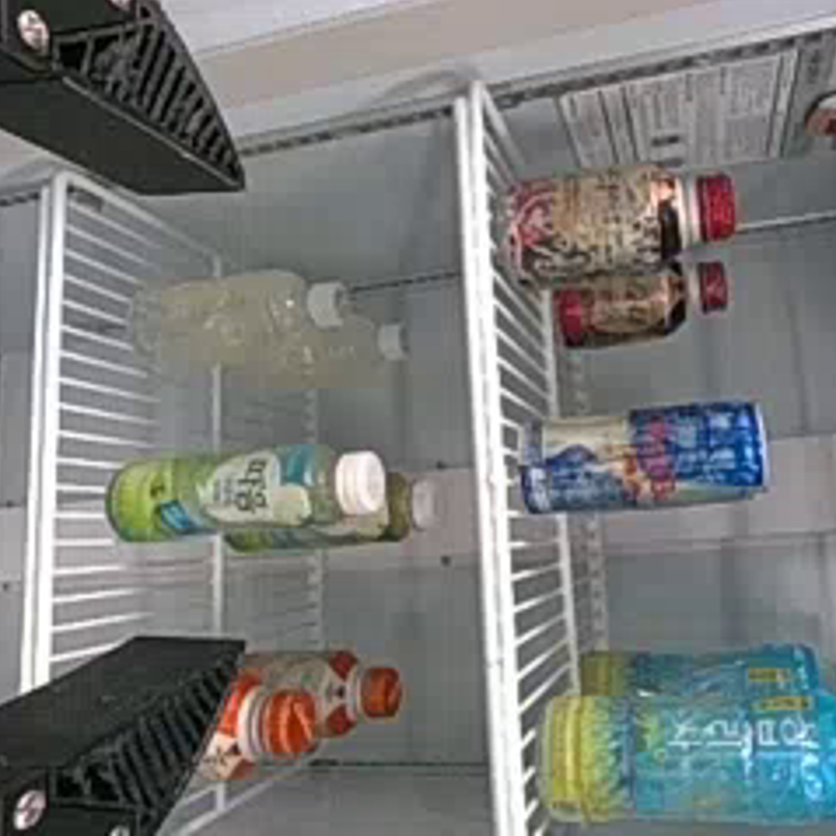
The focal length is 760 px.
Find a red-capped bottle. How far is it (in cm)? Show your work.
Pixel: (620, 309)
Opposite edges: (558, 324), (725, 288)
Apparent size = √((725 − 558)² + (324 − 288)²) = 171 px
True size ≈ 12.7 cm
Distance = focal length × true size / apparent size = 760 × 12.7 / 171 = 56.4 cm
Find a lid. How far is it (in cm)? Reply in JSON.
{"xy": [358, 466], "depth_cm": 47.4}
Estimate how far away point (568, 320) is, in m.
0.573
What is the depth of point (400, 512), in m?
0.583
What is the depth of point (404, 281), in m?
0.759
